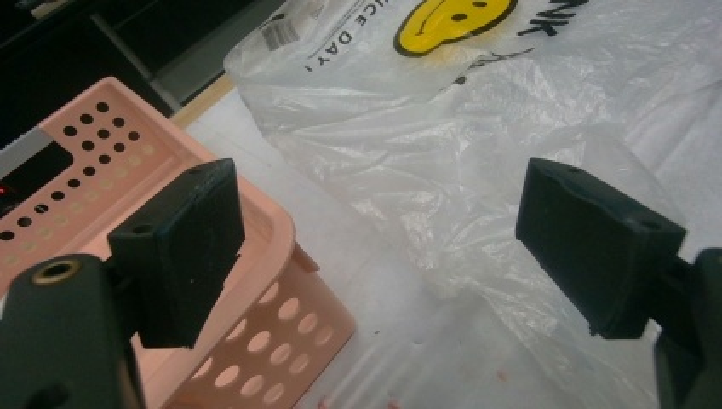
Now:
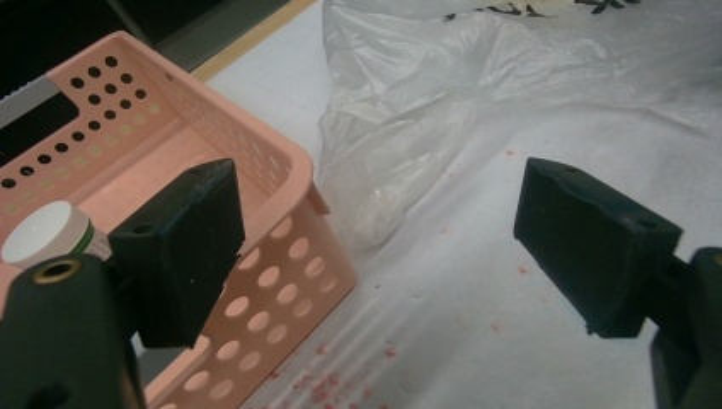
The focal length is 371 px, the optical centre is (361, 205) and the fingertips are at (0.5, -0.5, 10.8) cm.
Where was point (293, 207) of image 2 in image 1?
[279, 271]
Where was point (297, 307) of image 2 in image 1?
[292, 364]
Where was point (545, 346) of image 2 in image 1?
[554, 396]
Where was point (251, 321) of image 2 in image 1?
[244, 387]
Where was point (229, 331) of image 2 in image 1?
[221, 400]
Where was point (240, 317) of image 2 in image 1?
[231, 387]
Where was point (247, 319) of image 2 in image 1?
[239, 387]
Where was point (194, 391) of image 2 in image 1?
out of view
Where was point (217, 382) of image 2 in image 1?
out of view
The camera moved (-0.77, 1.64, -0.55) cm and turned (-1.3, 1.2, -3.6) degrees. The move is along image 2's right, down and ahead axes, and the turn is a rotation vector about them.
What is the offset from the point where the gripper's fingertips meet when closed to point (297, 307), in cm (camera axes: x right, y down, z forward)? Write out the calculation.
Match in image 1: (292, 364)
Lens distortion: small
Without the rotation = (292, 364) rotated by (1.3, -1.2, 3.6) degrees = (275, 350)
Disparity in y = 350 - 307 = 43 px
Pixels from centre = 350 - 205 = 145 px
Depth = (focal length * move down - pixels from centre * move ahead) / disparity = (371 * 1.64 - 145 * (-0.55)) / 43 = (608.44 - (-79.75)) / 43 = 688.19 / 43 = 16.0 cm
Right of the camera = (x - centre x) * depth / focal length = (297 - 361) * 16.0 / 371 = -2.8 cm
Down from the camera = (y - centre y) * depth / focal length = (307 - 205) * 16.0 / 371 = 4.4 cm
Offset = (right, down, depth) - fingertips = (-2.8, 4.4, 16.0) - (0.5, -0.5, 10.8) = (-3.3, 4.9, 5.2) cm
If I closed now, would that point be between the fingertips? no
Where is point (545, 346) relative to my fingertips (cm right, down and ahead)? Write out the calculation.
Match in image 1: (554, 396)
Lens distortion: small
Without the rotation = (554, 396) rotated by (1.3, -1.2, 3.6) degrees = (530, 395)
Disparity in y = 395 - 346 = 49 px
Pixels from centre = 395 - 205 = 190 px
Depth = (focal length * move down - pixels from centre * move ahead) / disparity = (371 * 1.64 - 190 * (-0.55)) / 49 = (608.44 - (-104.5)) / 49 = 712.94 / 49 = 14.5 cm
Right of the camera = (x - centre x) * depth / focal length = (545 - 361) * 14.5 / 371 = 7.2 cm
Down from the camera = (y - centre y) * depth / focal length = (346 - 205) * 14.5 / 371 = 5.5 cm
Offset = (right, down, depth) - fingertips = (7.2, 5.5, 14.5) - (0.5, -0.5, 10.8) = (6.7, 6.0, 3.7) cm
If I closed now, would that point be between the fingertips? no
